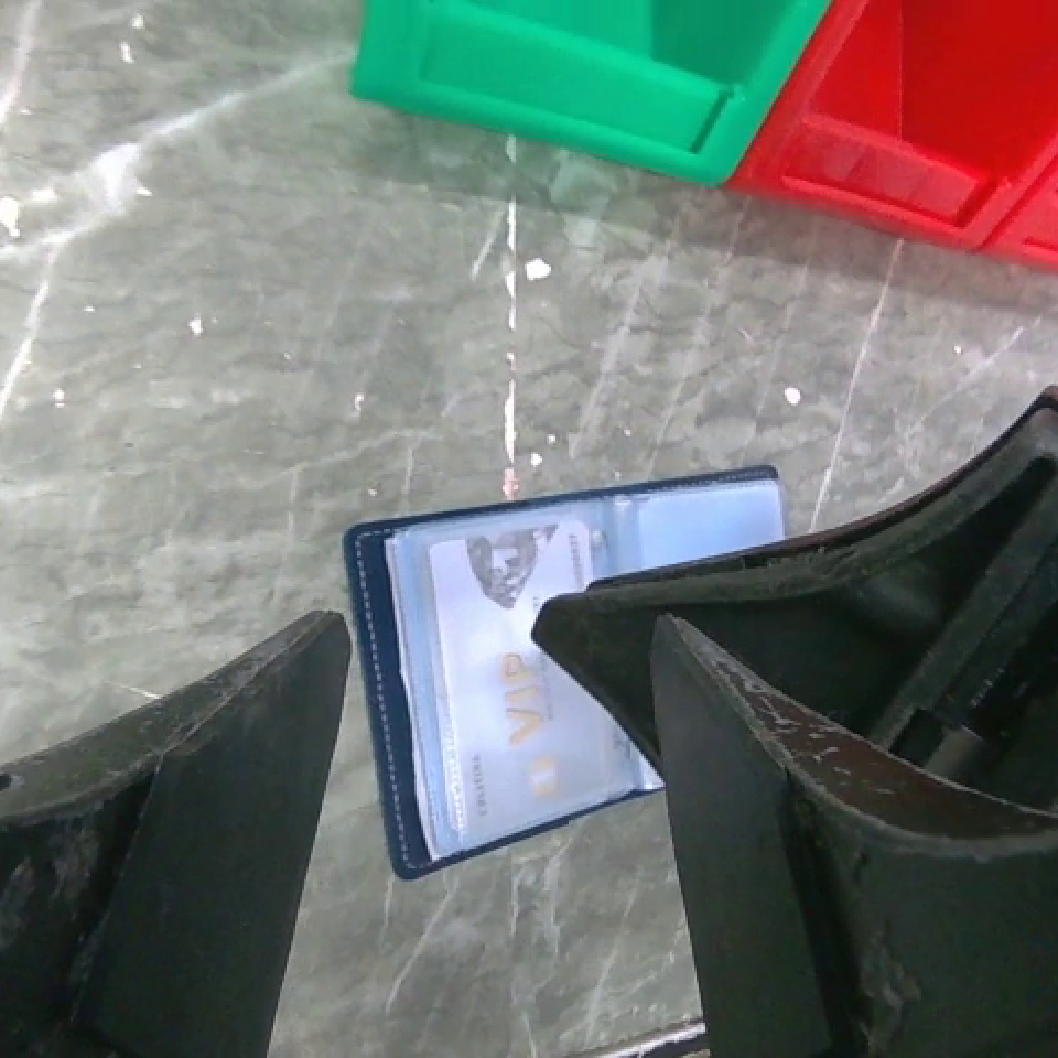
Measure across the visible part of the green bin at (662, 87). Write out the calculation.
Physical span ~ 12.1 cm
Edges: (353, 91), (776, 91)
Span in the image = 776 - 353 = 423 px
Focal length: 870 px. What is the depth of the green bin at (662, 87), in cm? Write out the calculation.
Distance = focal length * physical span / span in the image = 870 * 12.1 / 423 = 24.9 cm
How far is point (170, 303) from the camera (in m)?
0.225
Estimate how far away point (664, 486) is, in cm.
29.4
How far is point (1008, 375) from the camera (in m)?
0.382
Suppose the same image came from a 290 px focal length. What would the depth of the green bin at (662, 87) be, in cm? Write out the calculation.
Distance = focal length * physical span / span in the image = 290 * 12.1 / 423 = 8.3 cm
